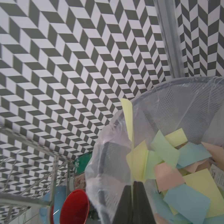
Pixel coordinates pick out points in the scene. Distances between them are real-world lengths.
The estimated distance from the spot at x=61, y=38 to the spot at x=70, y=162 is 41.6 cm.
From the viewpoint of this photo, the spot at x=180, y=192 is 22.7 cm away.
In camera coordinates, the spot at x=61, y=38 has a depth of 28.8 cm.
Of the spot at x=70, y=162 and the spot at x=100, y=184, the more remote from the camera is the spot at x=70, y=162.
